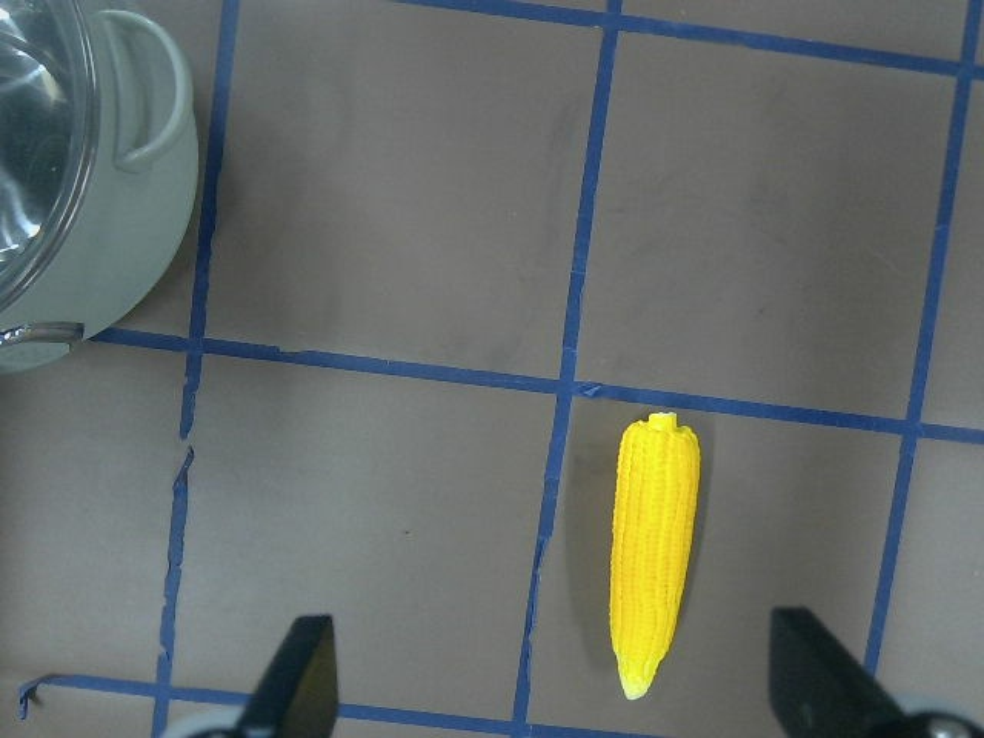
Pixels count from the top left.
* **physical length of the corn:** 186 millimetres.
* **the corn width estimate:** 48 millimetres.
